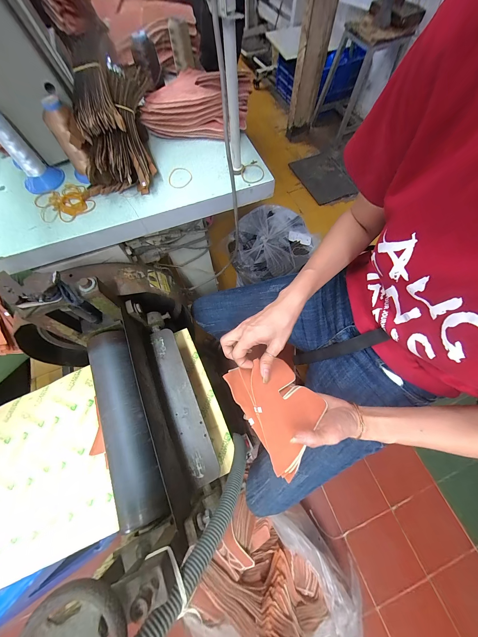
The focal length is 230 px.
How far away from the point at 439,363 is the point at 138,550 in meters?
0.438

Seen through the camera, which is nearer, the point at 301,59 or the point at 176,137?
the point at 176,137

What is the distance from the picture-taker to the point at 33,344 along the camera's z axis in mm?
468

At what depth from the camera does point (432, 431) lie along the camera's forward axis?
0.986 ft

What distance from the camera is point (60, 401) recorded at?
531 millimetres

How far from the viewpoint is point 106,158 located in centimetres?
37.8

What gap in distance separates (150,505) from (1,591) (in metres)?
0.411

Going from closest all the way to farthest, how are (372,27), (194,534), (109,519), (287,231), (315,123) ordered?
1. (194,534)
2. (109,519)
3. (287,231)
4. (372,27)
5. (315,123)

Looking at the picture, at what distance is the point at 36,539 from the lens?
0.444 meters

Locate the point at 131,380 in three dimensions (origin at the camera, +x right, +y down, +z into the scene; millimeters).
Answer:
(-186, 107, 398)

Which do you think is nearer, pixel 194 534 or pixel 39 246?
pixel 194 534

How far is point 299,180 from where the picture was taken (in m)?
1.516

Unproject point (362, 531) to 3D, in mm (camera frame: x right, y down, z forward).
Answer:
(431, 745, 804)

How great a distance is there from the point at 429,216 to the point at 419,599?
1189 millimetres

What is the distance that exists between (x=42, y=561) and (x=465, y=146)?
836 mm

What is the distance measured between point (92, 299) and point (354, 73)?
2.252 m

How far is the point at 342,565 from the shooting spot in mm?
750

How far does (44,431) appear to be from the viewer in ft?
1.685

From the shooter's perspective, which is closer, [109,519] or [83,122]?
[83,122]

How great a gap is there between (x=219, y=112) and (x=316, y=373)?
56.1 centimetres

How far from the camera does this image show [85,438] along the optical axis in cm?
49.7

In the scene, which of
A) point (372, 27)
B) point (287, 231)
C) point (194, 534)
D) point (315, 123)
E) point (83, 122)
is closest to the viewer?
point (194, 534)

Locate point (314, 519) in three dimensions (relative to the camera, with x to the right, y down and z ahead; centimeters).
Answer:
(27.2, 72.2, 82.6)
